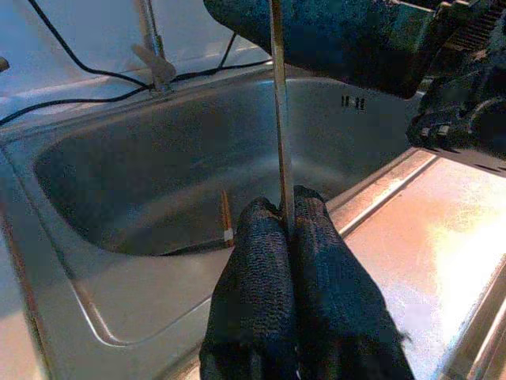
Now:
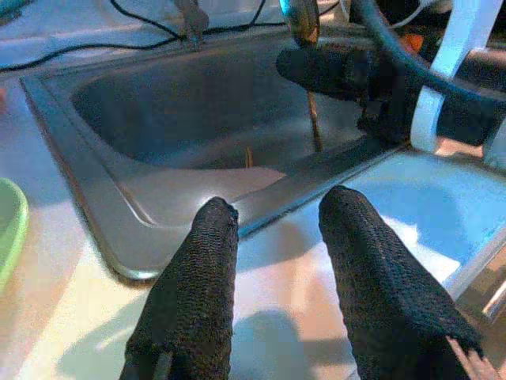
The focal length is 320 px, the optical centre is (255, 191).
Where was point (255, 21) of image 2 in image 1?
[223, 65]
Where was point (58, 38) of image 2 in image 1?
[23, 96]
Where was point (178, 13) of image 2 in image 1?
[143, 64]
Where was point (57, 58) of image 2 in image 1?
[20, 117]
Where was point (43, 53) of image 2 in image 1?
[6, 113]
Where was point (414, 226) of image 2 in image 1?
hidden
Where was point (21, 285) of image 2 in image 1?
out of view
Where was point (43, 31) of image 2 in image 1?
[7, 91]
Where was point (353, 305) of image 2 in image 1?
on the gripper
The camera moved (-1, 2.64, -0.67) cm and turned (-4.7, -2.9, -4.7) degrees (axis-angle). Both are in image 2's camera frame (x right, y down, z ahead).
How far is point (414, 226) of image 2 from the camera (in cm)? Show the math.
In image 1: hidden, so can't triangulate
Estimated depth ≈ 15.9 cm
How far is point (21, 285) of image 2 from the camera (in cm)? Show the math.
In image 1: out of view, so can't triangulate
Estimated depth ≈ 14.1 cm
